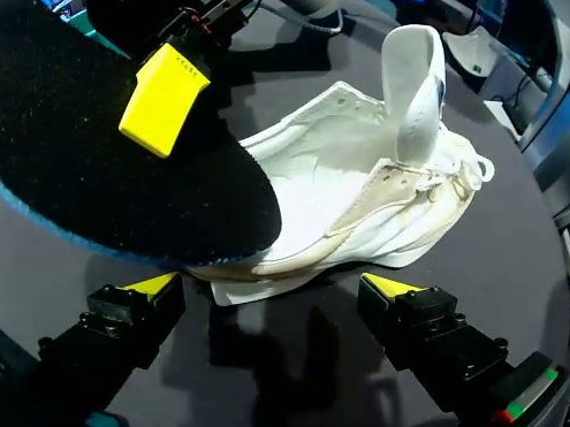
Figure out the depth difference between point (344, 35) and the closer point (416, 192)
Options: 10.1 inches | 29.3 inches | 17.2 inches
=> 10.1 inches
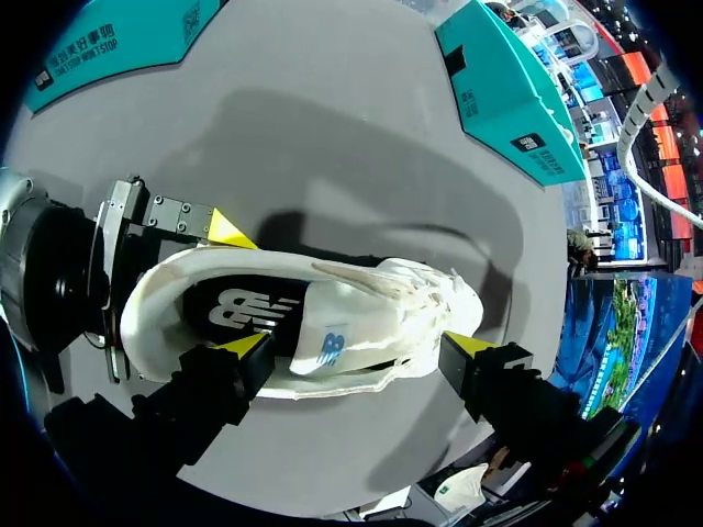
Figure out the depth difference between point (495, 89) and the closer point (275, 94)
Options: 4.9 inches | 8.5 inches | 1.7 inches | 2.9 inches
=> 1.7 inches
